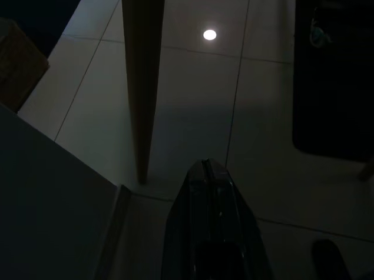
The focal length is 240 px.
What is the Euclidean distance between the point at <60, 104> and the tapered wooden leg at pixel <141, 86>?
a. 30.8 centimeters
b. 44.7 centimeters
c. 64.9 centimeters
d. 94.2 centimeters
c
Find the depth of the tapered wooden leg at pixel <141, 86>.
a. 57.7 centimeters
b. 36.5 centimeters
b
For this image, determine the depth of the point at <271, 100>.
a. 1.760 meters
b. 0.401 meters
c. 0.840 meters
c
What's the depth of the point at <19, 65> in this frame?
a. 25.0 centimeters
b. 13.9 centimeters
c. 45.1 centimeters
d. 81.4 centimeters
d
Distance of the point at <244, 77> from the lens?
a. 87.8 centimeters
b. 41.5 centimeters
a
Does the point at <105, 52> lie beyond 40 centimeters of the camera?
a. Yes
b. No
a
